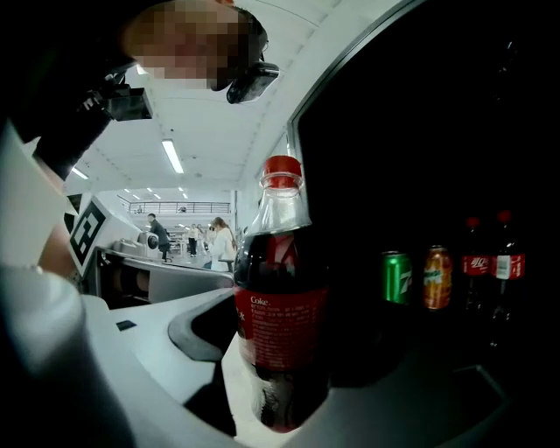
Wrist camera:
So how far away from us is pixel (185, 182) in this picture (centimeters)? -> 323.3 cm
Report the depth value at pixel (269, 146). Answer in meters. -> 2.289 m
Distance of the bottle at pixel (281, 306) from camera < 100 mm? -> yes
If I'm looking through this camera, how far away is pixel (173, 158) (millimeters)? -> 2058 mm
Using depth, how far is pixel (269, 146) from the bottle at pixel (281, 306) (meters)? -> 2.714 m
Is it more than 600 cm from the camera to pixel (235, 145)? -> no
